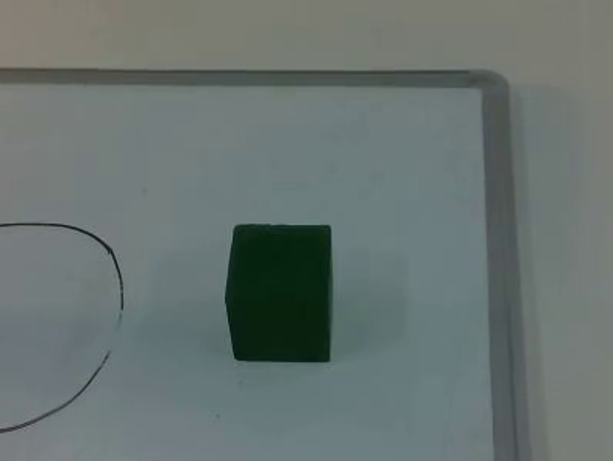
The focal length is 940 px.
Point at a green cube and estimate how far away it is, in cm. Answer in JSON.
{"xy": [281, 270], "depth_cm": 43.7}
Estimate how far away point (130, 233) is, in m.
0.536
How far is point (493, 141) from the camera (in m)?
0.563
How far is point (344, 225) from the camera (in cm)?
52.7
